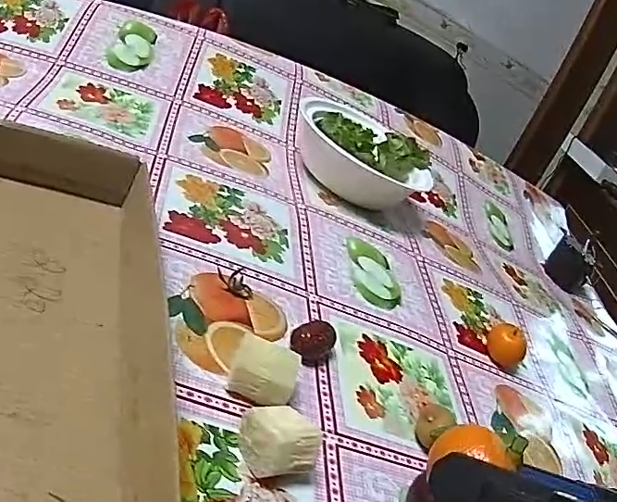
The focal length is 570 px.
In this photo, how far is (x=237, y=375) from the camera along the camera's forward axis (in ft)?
0.904

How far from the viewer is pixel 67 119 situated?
1.427 feet

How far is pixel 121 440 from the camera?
0.720ft

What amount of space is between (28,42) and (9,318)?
39.5 centimetres

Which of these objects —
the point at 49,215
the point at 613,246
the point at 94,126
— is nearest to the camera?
the point at 49,215

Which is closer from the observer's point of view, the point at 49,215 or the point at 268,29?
the point at 49,215

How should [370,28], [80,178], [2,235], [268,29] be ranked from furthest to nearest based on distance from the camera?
[370,28] → [268,29] → [80,178] → [2,235]

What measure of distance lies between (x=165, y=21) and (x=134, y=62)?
90mm

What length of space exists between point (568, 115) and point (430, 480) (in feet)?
6.235

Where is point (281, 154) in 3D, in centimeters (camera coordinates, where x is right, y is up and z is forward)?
(-2.4, 9.8, 57.6)

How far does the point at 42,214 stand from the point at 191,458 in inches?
7.12

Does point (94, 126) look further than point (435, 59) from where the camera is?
No

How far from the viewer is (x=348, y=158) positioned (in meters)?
0.504

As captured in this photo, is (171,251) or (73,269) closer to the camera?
(73,269)

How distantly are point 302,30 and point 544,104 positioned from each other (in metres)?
0.851

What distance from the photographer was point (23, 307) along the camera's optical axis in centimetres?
25.1

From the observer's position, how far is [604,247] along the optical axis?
1.369 metres

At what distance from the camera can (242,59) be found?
0.643 metres

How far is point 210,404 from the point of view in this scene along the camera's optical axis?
0.886 feet

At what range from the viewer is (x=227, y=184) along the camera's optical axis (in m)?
0.465

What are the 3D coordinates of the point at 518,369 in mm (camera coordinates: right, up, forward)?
(190, -92, 478)

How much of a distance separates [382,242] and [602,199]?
3.858ft

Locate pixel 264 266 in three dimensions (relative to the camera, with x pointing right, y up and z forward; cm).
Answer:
(-3.1, -1.1, 39.6)
